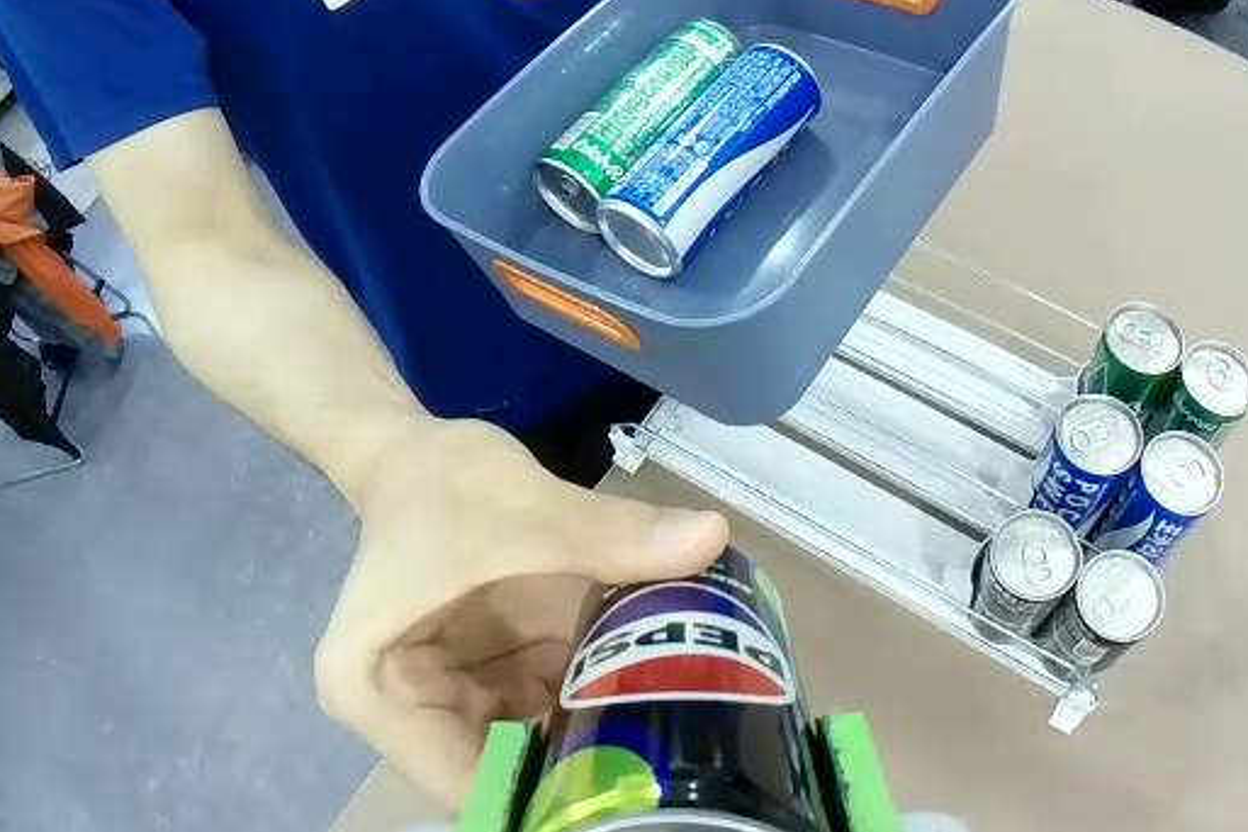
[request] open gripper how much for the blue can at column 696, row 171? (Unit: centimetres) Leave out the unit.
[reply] 5.0
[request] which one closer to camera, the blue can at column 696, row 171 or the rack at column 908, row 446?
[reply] blue can
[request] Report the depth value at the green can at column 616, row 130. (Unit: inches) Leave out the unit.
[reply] 16.1
